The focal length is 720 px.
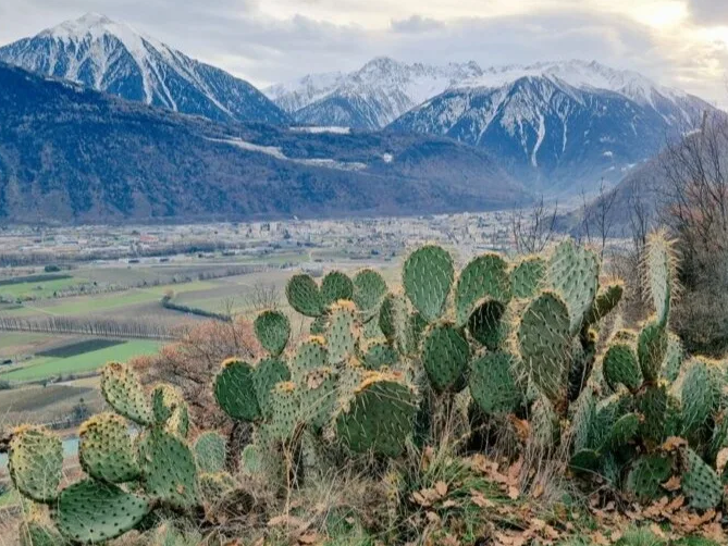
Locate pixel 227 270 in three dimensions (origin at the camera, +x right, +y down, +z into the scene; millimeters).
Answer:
(-10387, -204, 54944)

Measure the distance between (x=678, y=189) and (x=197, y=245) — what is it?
6477cm

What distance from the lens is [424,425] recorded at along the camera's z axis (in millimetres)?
4252

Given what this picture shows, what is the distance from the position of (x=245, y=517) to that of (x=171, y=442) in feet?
1.84

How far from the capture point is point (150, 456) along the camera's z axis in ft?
12.5

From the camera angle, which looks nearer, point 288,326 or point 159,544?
point 159,544

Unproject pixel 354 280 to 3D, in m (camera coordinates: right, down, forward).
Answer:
(-0.08, 0.06, 6.07)

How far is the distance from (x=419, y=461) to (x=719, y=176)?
1644 centimetres

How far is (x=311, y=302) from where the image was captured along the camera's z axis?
597 cm

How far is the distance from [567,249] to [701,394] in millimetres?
1130

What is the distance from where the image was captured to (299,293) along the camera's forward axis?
19.4 feet

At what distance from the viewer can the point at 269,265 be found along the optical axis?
186ft

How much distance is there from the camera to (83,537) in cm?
361

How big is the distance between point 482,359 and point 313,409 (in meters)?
1.03

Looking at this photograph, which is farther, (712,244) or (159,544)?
(712,244)

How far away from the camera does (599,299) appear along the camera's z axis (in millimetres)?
4187

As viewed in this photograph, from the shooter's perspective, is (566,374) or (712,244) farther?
(712,244)

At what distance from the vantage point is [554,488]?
3.81m

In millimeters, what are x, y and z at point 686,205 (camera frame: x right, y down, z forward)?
(8369, -1766, 18440)

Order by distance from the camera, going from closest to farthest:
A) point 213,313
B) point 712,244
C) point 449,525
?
1. point 449,525
2. point 712,244
3. point 213,313

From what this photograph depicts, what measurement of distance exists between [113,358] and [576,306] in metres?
26.2

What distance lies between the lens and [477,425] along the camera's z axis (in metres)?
4.36

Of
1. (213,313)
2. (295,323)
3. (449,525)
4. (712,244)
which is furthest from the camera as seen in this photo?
(213,313)
